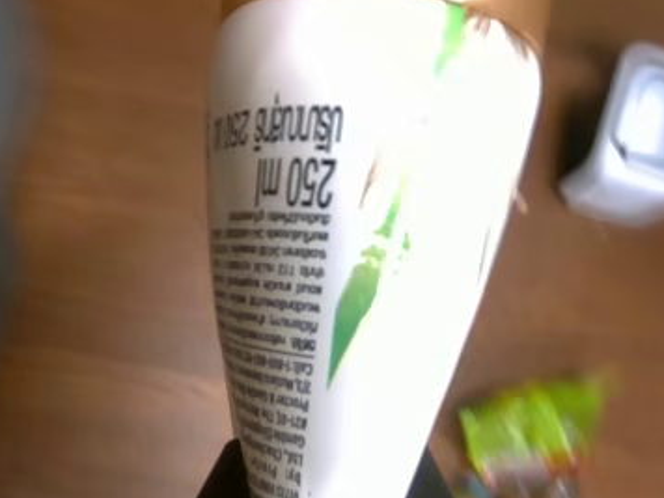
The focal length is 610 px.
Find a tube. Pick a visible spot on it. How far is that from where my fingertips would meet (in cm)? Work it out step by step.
Where the fingertips would meet: at (308, 472), depth ~ 9.5 cm
Tube: at (375, 71), depth ~ 6.9 cm
Forward = object depth - fingertip depth = 6.9 - 9.5 = -2.6 cm
Right of the fingertips ~ 0.8 cm
Down from the fingertips ~ -5.5 cm
Distance = sqrt(forward**2 + right**2 + down**2) = sqrt((-2.6)**2 + 0.8**2 + (-5.5)**2) = 6.1 cm
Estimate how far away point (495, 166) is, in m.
0.073
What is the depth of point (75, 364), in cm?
42.8
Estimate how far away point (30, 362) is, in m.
0.420
